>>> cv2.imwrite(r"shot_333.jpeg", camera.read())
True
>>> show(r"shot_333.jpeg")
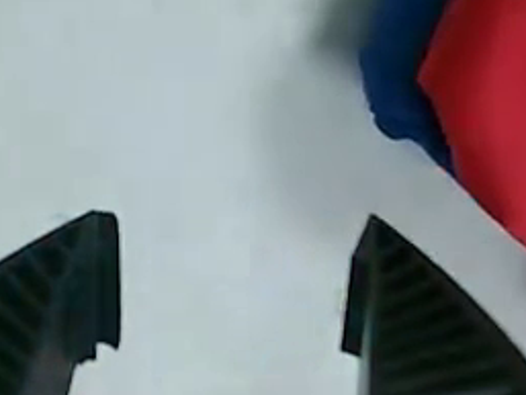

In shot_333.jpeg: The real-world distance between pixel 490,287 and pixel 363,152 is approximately 4.8 centimeters.
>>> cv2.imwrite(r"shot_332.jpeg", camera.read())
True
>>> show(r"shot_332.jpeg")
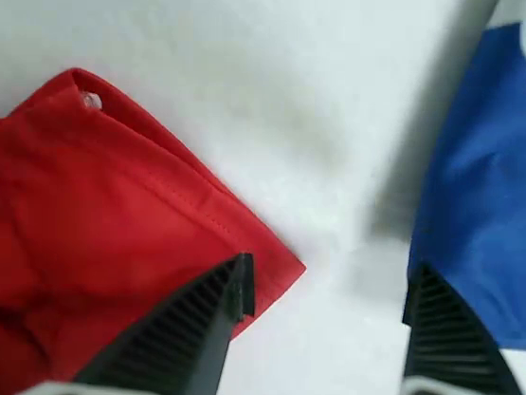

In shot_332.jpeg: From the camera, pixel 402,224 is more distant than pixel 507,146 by 3.7 centimeters.
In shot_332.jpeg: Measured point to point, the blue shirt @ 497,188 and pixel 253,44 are 8.2 centimeters apart.
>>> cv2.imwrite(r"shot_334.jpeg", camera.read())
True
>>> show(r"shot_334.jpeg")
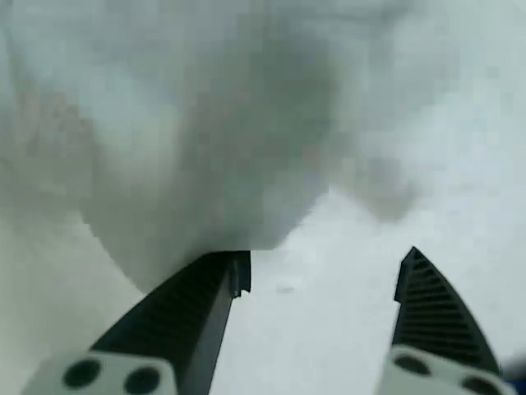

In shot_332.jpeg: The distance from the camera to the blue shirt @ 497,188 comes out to 11.8 centimeters.
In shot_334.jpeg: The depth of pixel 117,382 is 7.0 centimeters.
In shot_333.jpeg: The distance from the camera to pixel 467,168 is 19.2 centimeters.
